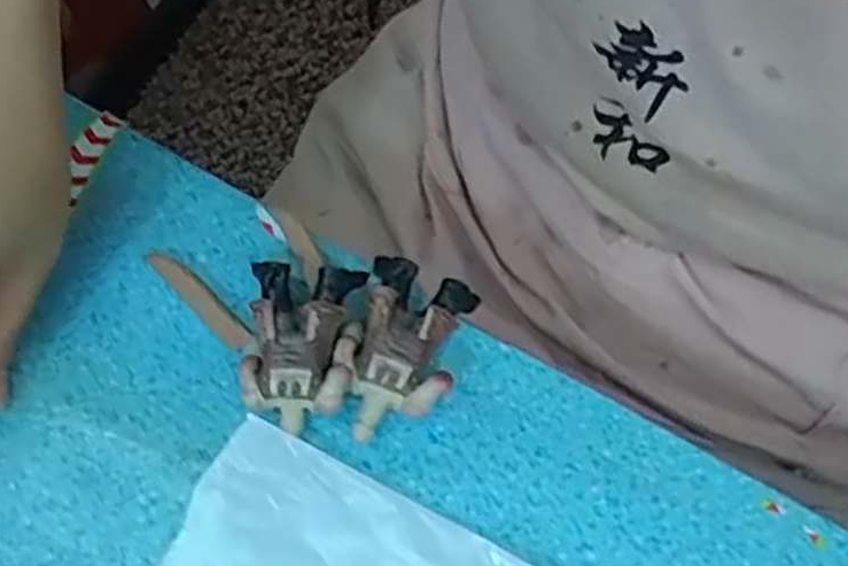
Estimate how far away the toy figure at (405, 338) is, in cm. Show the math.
Edge pixels: (413, 265), (357, 440)
True size ≈ 6.0 cm
Size in pixels = √((413 - 357)² + (440 - 265)²) = 184 px
Focal length ≈ 860 px
Distance from the camera = focal length × true size / size in pixels = 860 × 6.0 / 184 = 28.0 cm
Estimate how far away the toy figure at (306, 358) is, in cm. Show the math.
Edge pixels: (336, 266), (279, 427)
True size ≈ 5.5 cm
Size in pixels = √((336 - 279)² + (427 - 266)²) = 171 px
Distance from the camera = focal length × true size / size in pixels = 860 × 5.5 / 171 = 27.7 cm
